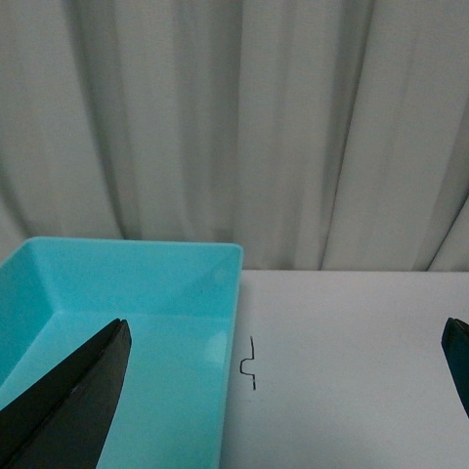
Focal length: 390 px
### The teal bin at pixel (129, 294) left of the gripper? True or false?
True.

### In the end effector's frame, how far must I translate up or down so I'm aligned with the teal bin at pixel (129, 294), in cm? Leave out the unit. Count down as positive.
21.5

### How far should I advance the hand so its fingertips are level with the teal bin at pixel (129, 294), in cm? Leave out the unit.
28.8

